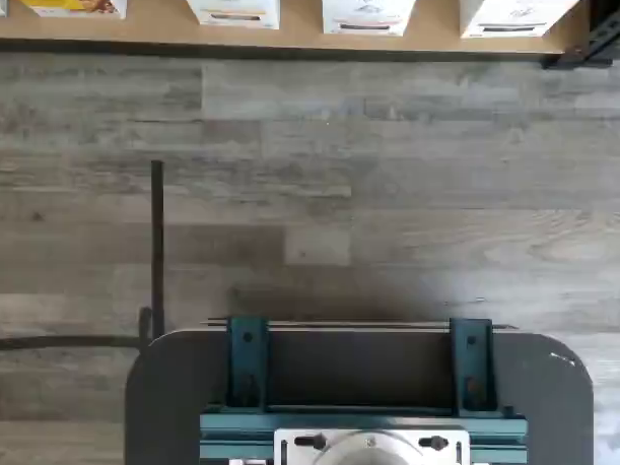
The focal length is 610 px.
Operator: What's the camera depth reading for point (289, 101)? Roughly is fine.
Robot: ~996 mm.
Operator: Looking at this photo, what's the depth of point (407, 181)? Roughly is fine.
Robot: ~986 mm.
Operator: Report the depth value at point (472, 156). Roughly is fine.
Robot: ~985 mm.
